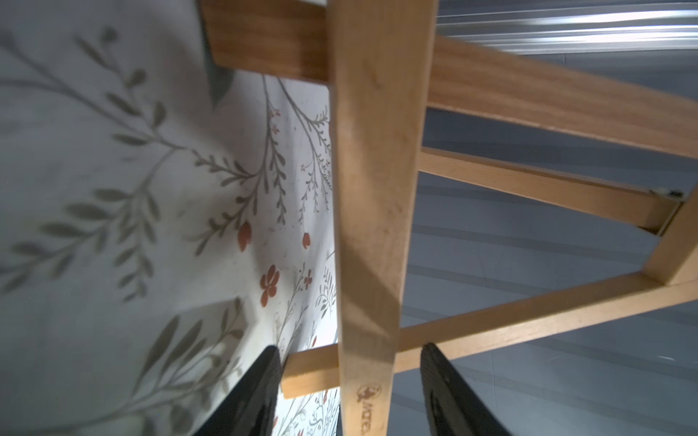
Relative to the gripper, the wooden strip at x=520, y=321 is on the right.
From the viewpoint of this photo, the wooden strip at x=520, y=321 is 4.9 inches away.
